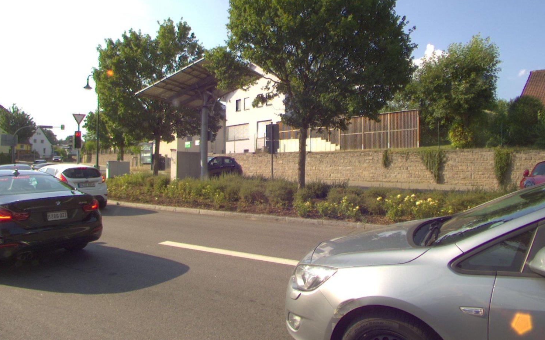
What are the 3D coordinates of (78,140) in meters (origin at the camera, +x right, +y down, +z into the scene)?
(-13.10, -1.90, 23.84)

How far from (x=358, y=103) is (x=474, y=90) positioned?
1312 centimetres

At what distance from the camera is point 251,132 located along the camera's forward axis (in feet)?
134

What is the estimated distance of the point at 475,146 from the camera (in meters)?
21.9

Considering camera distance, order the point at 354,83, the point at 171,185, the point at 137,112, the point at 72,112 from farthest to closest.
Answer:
the point at 72,112
the point at 137,112
the point at 171,185
the point at 354,83

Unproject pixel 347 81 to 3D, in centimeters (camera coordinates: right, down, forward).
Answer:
(208, -239, 1018)

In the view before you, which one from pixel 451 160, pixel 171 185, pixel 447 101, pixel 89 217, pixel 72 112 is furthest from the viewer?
pixel 72 112

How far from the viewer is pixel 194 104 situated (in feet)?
55.8

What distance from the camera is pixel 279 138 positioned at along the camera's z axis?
46.7ft

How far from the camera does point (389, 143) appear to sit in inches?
1022

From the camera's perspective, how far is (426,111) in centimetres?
2287

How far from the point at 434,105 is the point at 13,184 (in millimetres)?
21432

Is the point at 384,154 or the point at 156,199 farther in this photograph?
the point at 384,154

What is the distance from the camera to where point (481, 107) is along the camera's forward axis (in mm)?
21432

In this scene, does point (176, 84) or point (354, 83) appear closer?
point (354, 83)

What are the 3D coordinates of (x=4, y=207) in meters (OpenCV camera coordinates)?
(-3.51, 0.47, 4.60)

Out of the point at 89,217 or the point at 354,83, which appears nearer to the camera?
the point at 89,217

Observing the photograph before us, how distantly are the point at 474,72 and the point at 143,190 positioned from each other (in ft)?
63.0

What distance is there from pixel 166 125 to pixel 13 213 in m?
13.2

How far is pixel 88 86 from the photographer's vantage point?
21.8m

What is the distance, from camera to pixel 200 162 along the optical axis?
16092mm

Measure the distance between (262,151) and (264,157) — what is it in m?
1.70

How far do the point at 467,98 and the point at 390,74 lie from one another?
443 inches
